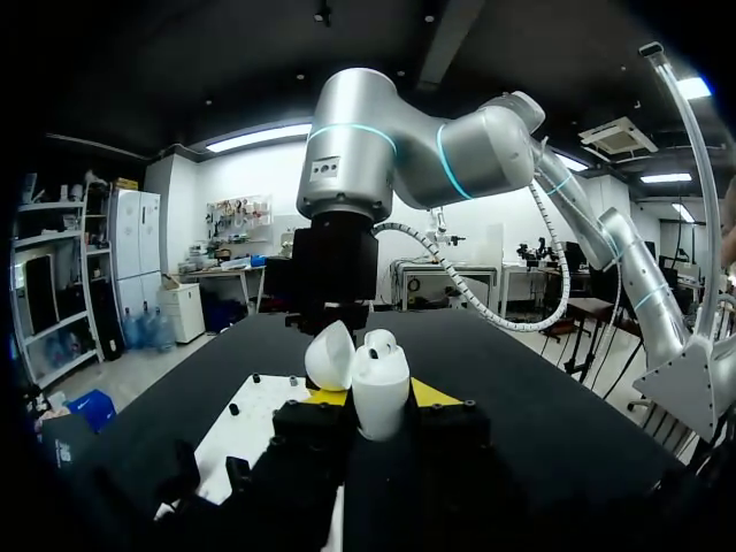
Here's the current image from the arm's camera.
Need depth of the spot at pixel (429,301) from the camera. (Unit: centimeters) 289.8cm.
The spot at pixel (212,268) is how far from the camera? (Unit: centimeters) 250.6cm.
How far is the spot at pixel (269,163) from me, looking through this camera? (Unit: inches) 111.6in.
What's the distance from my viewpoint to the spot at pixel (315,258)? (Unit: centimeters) 20.2cm.
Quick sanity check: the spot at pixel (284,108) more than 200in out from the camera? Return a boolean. False
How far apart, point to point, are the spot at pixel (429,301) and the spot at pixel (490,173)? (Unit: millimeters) 2754mm.
